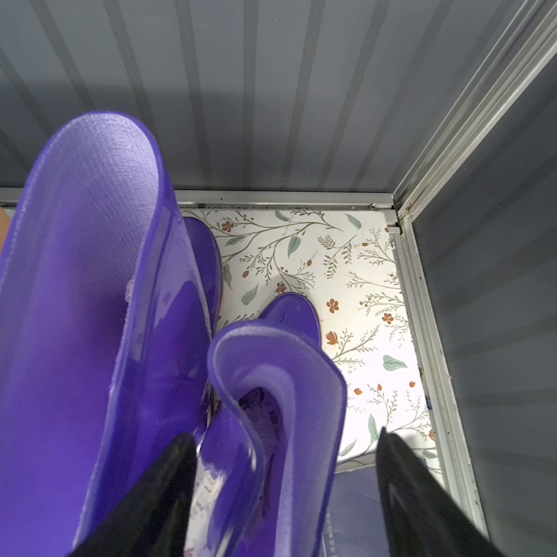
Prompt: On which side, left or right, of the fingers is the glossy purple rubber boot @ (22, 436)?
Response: left

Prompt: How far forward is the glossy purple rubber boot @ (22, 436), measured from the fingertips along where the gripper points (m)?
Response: approx. 0.012 metres

